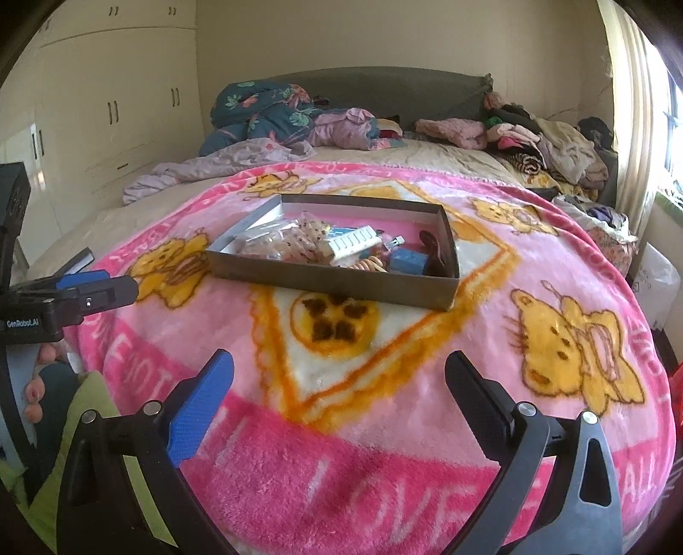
### If you measured straight from point (211, 211) to point (428, 137) with a ruler, what would you get? Measure in centimetres. Format: JSON
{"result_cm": 159.4}

### 400 cm: is point (415, 83) farther than that from the camera? Format: JSON
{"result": false}

### Going by depth from the camera, is point (510, 262) the nearer one relative to point (428, 137)? Format: JSON
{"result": true}

